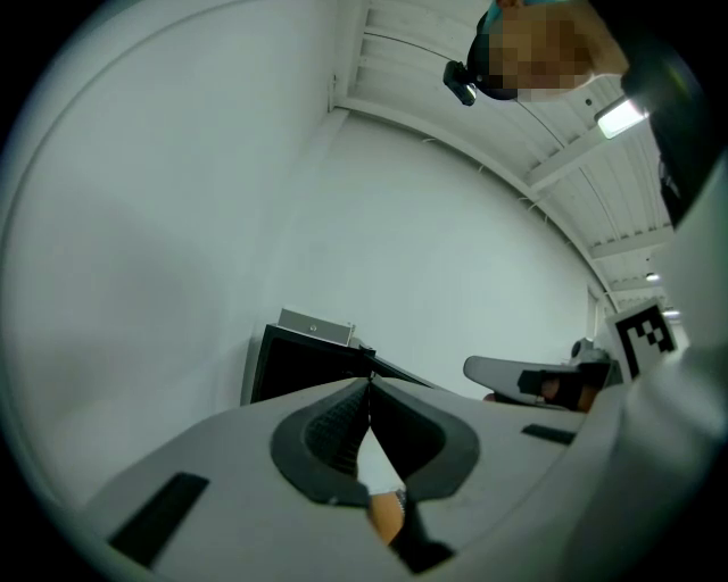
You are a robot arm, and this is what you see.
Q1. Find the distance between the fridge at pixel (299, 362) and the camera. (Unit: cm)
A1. 57.9 cm

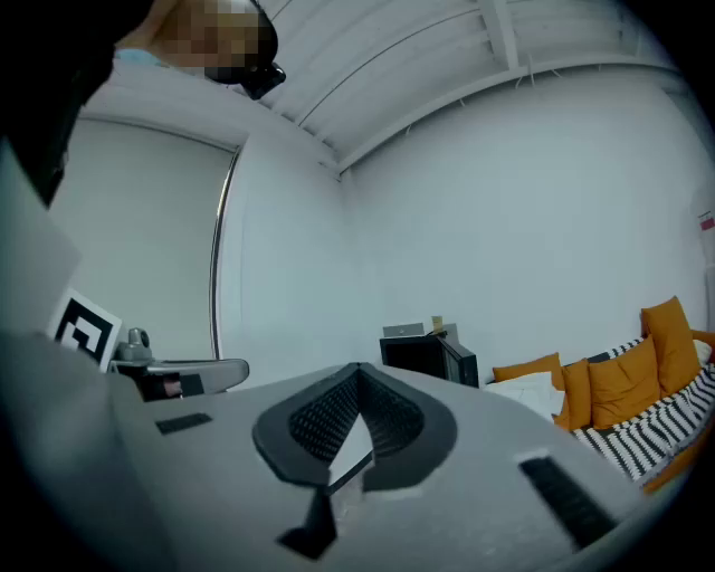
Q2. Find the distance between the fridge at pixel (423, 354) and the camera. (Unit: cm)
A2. 82.2 cm

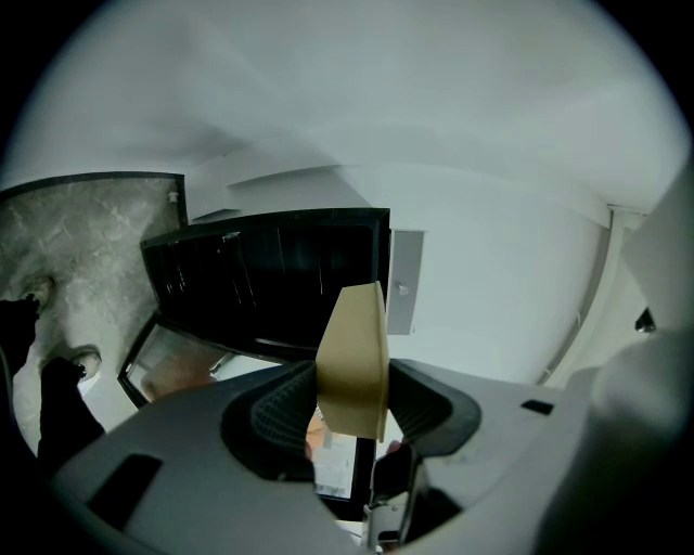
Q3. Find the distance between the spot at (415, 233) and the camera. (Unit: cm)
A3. 30.5 cm

